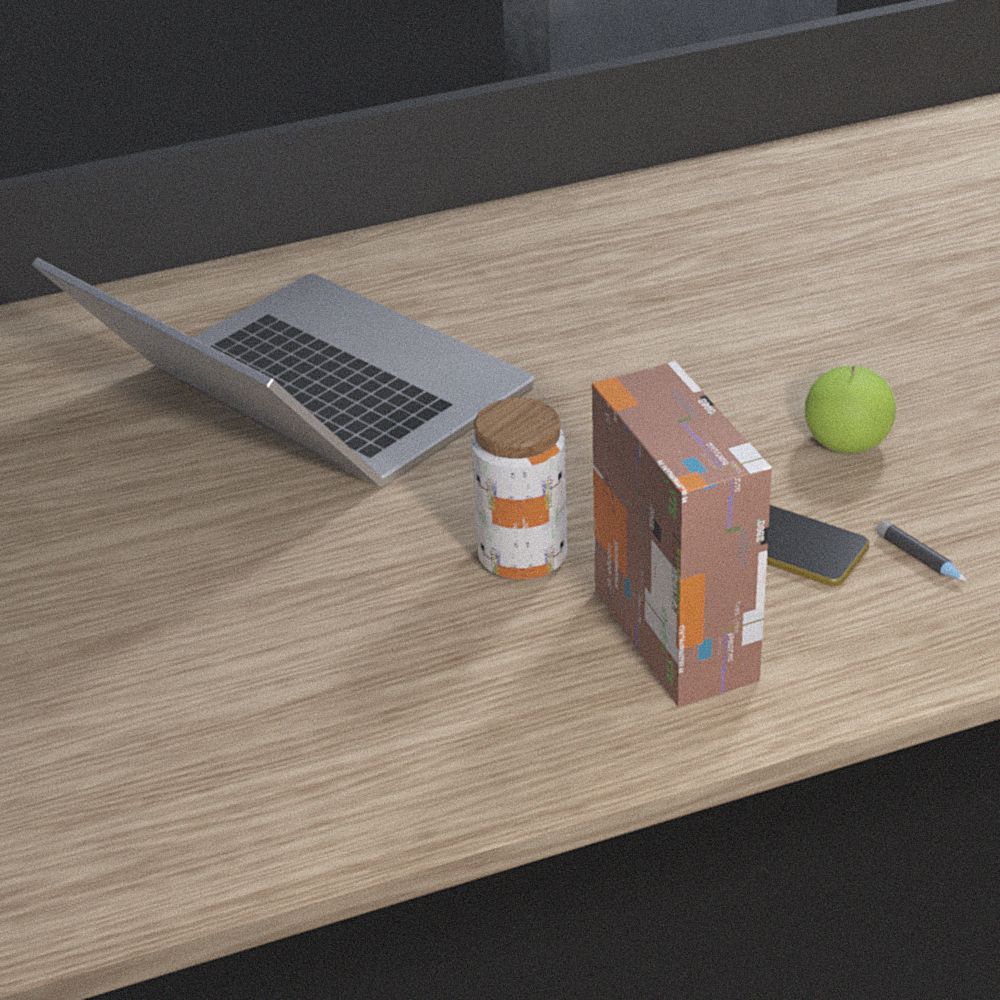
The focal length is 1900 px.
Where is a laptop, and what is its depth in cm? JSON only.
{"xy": [328, 367], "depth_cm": 187.8}
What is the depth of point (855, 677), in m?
1.51
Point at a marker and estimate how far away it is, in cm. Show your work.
Location: (918, 550)
Opposite edges: (879, 526), (965, 580)
Size in the image = √((965 − 879)² + (580 − 526)²) = 102 px
True size ≈ 9.1 cm
Depth = focal length × true size ÷ size in the image = 1900 × 9.1 ÷ 102 = 169.5 cm
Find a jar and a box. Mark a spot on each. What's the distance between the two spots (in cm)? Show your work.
Jar: at (519, 488), depth ≈ 155.9 cm
Box: at (680, 531), depth ≈ 138.7 cm
Difference across the image ≈ 12.0 cm
Depth difference = 155.9 − 138.7 = 17.2 cm
Total distance = √(difference across the image² + depth difference²) = √(12.0² + 17.2²) = 21.0 cm
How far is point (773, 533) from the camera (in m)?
1.65
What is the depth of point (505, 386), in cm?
184.0
